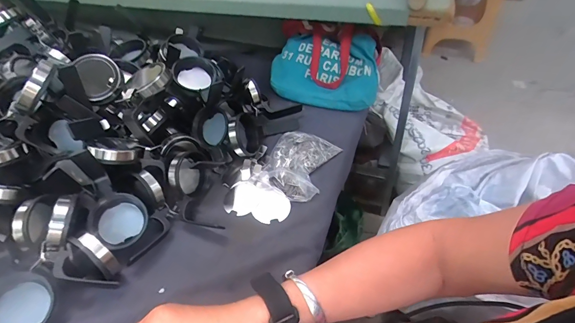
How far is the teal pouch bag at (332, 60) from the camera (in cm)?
64.5
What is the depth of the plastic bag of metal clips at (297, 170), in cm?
52.2
